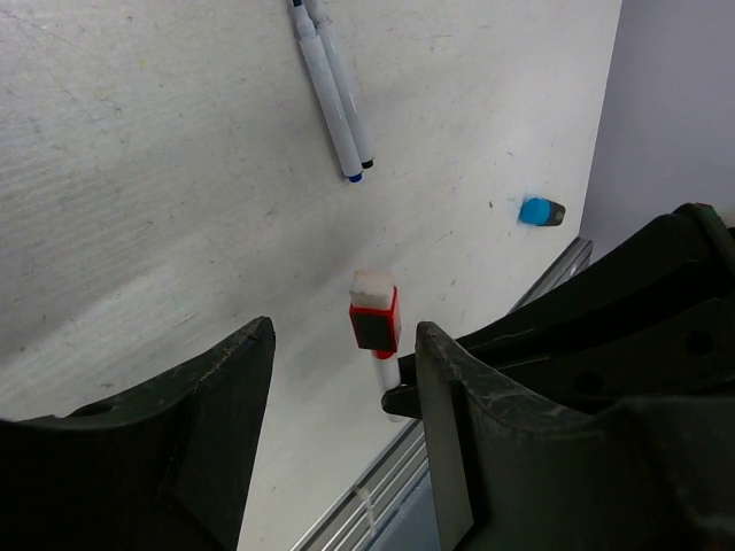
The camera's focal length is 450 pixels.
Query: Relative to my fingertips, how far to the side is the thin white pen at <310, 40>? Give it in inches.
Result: left: 0.6 inches
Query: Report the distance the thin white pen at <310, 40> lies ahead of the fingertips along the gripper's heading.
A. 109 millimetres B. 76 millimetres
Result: A
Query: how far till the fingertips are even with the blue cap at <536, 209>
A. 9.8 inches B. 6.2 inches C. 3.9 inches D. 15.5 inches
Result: A
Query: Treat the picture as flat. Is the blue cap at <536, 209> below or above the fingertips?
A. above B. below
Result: A
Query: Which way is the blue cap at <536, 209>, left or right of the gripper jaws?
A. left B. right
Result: B
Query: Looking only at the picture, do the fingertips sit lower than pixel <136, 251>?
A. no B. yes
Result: B
